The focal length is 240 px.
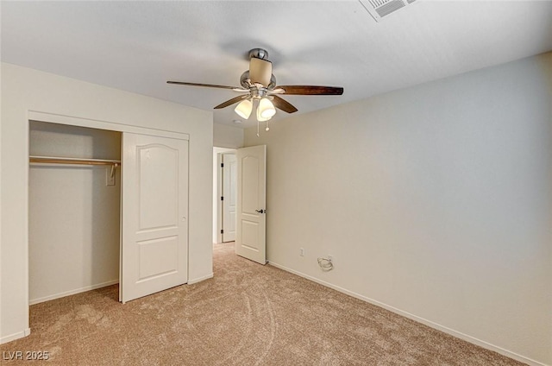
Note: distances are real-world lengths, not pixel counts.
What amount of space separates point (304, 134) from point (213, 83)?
159cm

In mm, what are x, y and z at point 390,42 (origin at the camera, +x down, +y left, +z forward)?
(-1040, -848, 1806)

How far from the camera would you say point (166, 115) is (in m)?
3.14

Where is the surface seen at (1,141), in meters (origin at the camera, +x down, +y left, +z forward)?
(-0.36, 2.39, 2.12)

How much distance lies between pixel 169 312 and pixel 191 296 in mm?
379

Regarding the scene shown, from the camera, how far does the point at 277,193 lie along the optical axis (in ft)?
13.5

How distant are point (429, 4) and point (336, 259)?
277 cm

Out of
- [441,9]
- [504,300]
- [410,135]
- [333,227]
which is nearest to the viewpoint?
[441,9]

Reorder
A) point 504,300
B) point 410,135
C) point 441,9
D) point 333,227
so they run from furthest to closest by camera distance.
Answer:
point 333,227, point 410,135, point 504,300, point 441,9

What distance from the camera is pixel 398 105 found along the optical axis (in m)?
2.71

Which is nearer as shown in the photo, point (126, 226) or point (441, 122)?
point (441, 122)

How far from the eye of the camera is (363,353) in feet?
6.75

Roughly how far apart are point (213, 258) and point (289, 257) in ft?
5.08

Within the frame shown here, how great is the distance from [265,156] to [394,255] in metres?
2.43

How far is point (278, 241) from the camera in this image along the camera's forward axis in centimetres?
411

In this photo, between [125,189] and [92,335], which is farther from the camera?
[125,189]

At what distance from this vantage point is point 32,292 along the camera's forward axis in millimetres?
2754

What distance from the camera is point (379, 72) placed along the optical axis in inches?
90.4

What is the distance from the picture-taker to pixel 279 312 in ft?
8.83

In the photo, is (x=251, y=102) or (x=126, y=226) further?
(x=126, y=226)

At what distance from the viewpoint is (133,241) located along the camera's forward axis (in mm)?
2916

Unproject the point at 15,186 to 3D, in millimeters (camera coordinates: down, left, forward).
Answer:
(35, 2339, 2182)

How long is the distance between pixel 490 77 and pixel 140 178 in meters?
3.74
